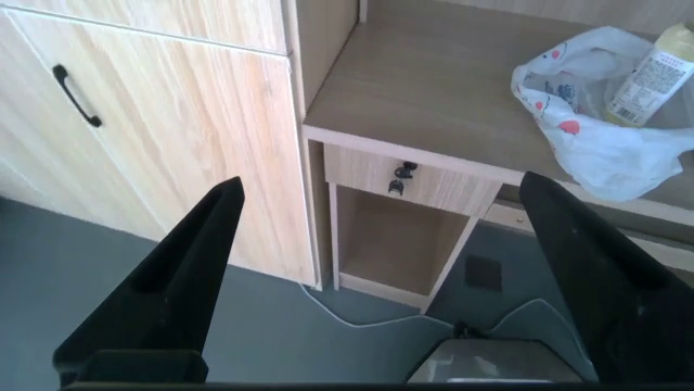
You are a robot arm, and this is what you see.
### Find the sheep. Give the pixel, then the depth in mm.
can't see any sheep

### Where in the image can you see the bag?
(591, 141)

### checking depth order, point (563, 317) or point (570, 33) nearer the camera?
point (570, 33)

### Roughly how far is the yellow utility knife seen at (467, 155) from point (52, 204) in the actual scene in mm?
not in this picture

